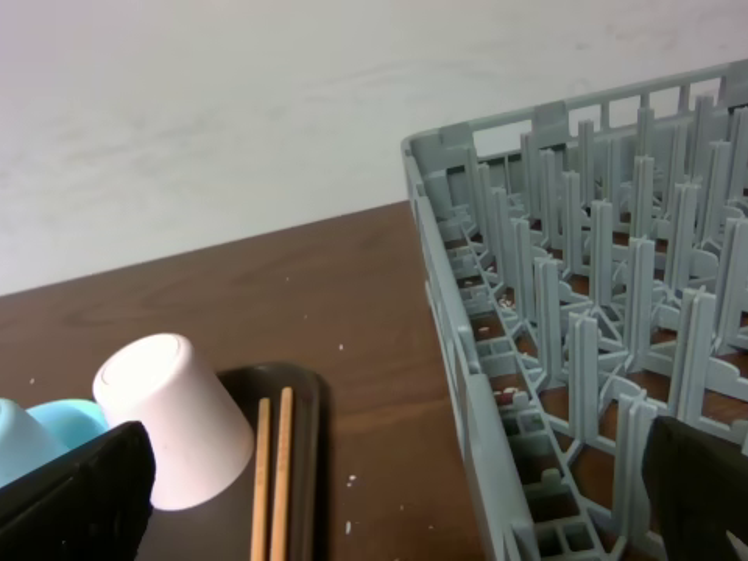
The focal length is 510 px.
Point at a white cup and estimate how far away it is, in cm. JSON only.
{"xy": [158, 387], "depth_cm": 26.6}
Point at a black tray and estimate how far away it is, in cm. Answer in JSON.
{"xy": [201, 532], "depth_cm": 27.8}
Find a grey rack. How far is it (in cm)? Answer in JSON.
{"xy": [708, 208], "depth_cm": 35.9}
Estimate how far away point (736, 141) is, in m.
0.380
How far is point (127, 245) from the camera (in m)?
0.615
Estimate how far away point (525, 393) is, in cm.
30.4
